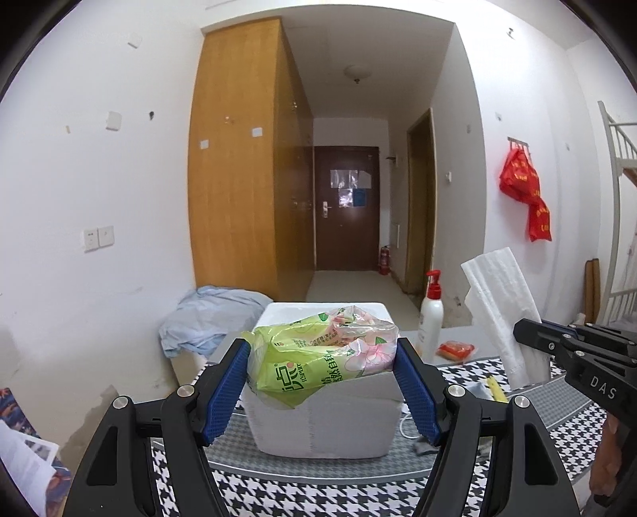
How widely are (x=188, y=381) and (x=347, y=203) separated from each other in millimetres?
3369

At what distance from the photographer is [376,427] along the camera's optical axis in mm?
236

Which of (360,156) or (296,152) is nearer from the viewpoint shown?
(296,152)

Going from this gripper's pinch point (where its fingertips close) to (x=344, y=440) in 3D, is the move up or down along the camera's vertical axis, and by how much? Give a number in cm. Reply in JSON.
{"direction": "down", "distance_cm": 16.1}

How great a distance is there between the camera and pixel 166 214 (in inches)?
45.78

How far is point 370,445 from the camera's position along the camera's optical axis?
24.7cm

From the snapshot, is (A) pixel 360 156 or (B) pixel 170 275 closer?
(B) pixel 170 275

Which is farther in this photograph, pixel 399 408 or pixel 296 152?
pixel 296 152

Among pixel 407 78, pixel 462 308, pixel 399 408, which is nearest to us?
pixel 399 408

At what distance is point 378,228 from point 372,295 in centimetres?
139.2

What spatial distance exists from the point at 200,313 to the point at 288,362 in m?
1.322

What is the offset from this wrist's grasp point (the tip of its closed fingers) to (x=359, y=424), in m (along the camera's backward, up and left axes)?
(-0.104, -0.130, -0.044)

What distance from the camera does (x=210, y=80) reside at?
3.696 feet

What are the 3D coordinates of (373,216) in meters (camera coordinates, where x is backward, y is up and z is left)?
(-3.797, 0.962, -0.848)

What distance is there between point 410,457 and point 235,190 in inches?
58.18

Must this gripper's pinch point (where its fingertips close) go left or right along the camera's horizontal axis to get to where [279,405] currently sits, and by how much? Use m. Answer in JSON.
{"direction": "left", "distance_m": 0.019}

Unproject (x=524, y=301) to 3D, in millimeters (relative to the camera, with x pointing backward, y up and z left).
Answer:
(-140, -20, -159)

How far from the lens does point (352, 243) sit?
3934 millimetres

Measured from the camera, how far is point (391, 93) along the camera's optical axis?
233.5 centimetres

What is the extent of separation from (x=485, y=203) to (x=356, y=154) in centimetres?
283.6

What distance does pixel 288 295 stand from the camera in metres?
1.857

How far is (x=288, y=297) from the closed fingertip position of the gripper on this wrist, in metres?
1.747

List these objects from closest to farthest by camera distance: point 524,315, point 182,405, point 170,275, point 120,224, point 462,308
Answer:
point 182,405, point 524,315, point 120,224, point 170,275, point 462,308

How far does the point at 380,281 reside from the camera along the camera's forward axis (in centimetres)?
347.6

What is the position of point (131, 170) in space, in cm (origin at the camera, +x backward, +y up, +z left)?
(-82.6, 50.5, 89.6)

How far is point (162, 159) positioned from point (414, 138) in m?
2.573

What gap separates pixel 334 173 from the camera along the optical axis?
11.987ft
